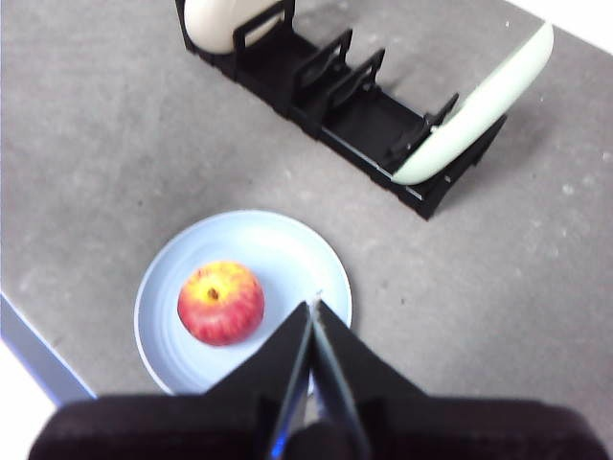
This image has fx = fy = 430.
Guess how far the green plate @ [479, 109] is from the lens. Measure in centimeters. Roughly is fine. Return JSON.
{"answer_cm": 35}
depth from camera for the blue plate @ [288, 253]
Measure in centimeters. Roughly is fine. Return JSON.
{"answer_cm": 46}
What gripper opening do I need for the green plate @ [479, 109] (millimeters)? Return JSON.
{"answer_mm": 31}
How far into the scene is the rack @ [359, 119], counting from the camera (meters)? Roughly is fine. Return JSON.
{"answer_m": 0.55}
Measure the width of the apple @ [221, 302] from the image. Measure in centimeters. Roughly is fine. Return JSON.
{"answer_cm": 7}
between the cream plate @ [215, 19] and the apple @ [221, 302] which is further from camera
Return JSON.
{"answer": "cream plate"}
